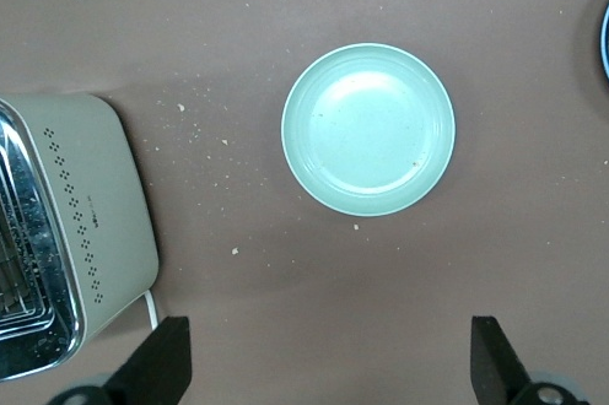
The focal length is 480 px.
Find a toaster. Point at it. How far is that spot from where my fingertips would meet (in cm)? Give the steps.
Where the fingertips would meet: pixel (332, 326), depth: about 16.4 cm
Toaster: pixel (62, 248), depth: about 39.8 cm
Ahead = object depth - fingertip depth = 39.8 - 16.4 = 23.4 cm
Right of the fingertips: about -24.3 cm
Down from the fingertips: about 2.4 cm
Total distance = sqrt(ahead^2 + right^2 + down^2) = sqrt(23.4^2 + (-24.3)^2 + 2.4^2) = 33.8 cm
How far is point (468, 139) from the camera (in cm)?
56.6
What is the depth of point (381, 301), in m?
0.59
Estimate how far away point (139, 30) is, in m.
0.55
